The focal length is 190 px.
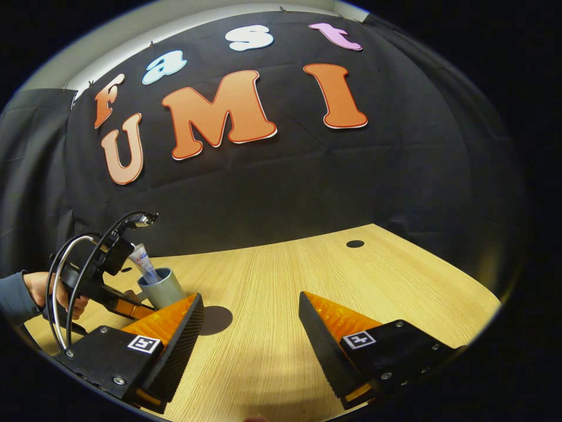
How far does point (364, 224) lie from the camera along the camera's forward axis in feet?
2.002

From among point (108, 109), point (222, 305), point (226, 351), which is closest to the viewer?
point (226, 351)

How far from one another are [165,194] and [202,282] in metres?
0.404

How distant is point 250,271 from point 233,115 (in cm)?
52.3

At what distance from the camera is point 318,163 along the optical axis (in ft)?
1.810

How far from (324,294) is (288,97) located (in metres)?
0.597

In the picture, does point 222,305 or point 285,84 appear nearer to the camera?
point 222,305

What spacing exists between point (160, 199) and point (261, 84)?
59.3cm

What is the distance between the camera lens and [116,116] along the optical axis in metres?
0.487

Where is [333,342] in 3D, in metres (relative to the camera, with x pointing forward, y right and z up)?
(0.074, 0.033, -0.078)

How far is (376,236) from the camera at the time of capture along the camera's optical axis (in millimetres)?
499

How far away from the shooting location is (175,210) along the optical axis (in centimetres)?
61.4

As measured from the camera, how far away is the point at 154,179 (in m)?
0.578

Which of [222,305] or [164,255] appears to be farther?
[164,255]

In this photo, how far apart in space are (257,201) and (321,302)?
50.1 centimetres

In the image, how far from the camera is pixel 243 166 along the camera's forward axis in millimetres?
563

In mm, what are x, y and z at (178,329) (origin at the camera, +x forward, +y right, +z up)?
(79, -58, -82)

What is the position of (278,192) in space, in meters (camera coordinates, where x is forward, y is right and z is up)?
(0.588, -0.007, 0.066)

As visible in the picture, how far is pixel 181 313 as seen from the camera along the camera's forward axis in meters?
0.100

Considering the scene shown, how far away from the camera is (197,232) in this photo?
0.640 meters

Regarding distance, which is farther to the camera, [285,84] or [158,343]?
[285,84]

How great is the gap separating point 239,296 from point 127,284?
418 mm

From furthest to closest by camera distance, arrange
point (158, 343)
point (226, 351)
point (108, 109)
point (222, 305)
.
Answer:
1. point (108, 109)
2. point (222, 305)
3. point (226, 351)
4. point (158, 343)
